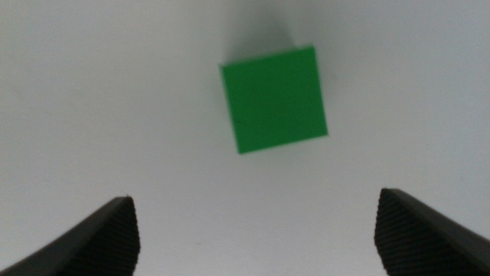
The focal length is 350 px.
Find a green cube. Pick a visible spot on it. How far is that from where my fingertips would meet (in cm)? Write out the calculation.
Where the fingertips would meet: pixel (261, 233), depth: about 11.9 cm
Green cube: pixel (275, 98), depth: about 17.3 cm
Ahead = object depth - fingertip depth = 17.3 - 11.9 = 5.4 cm
Right of the fingertips: about 1.0 cm
Down from the fingertips: about -5.3 cm
Distance = sqrt(ahead^2 + right^2 + down^2) = sqrt(5.4^2 + 1.0^2 + (-5.3)^2) = 7.6 cm
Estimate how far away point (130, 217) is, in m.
0.116
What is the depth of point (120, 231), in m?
0.107
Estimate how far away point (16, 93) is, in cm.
22.0
